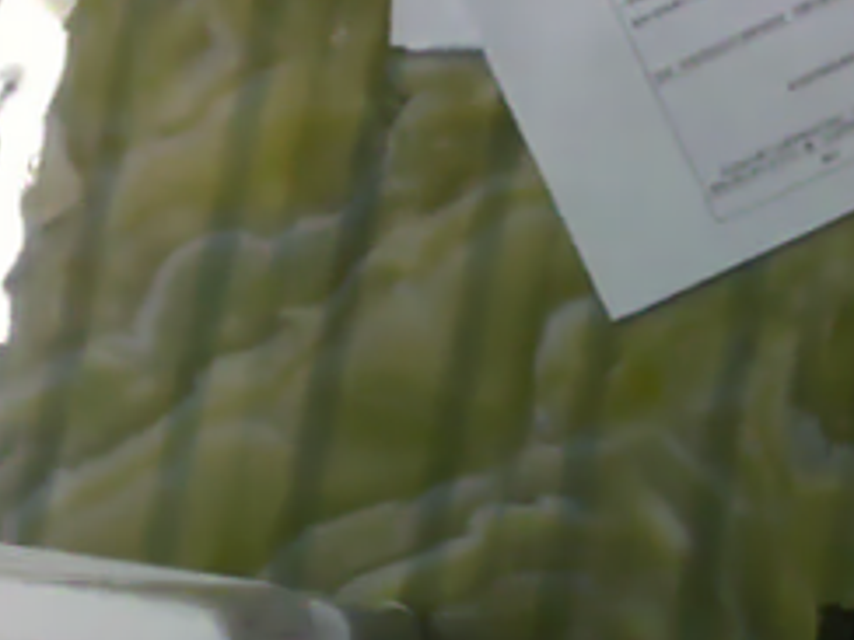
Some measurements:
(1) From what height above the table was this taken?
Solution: The camera is at 454 mm.
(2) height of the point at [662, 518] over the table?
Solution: It's 0 mm up.
